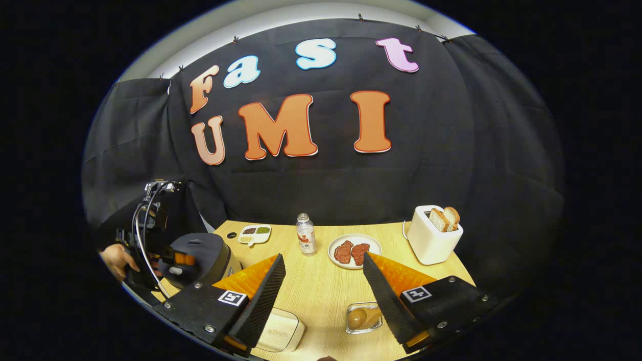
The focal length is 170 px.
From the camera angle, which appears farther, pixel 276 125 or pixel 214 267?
pixel 276 125

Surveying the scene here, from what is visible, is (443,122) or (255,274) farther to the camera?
(443,122)

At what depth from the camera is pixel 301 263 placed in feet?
1.62

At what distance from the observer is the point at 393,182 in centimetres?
65.5

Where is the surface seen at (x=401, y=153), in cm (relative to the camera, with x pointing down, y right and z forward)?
(-12.5, 33.0, 61.2)

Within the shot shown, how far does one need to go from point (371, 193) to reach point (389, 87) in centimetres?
52.7

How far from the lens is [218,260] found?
29.6 cm

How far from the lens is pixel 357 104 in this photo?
0.57 m

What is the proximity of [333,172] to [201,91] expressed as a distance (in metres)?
0.89

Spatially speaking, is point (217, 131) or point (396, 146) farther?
point (217, 131)

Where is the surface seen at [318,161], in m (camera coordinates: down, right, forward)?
(-0.091, -0.008, 0.675)

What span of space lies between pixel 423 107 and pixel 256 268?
778 mm

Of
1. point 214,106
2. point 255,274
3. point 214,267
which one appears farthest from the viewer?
point 214,106

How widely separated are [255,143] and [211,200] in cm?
52.3

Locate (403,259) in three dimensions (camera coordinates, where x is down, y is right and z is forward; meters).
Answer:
(0.301, 0.283, 0.447)

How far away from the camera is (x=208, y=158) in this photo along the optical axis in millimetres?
741

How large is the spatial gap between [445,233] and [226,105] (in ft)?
3.47

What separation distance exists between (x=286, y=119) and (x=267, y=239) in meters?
0.58

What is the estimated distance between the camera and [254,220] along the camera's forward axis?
84.1 cm

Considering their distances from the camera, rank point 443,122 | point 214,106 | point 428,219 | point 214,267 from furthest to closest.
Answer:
point 214,106 > point 443,122 > point 428,219 > point 214,267

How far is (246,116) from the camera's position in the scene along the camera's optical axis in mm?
646

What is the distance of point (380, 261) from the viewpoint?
0.12 meters

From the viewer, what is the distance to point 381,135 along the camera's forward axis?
60.1 cm
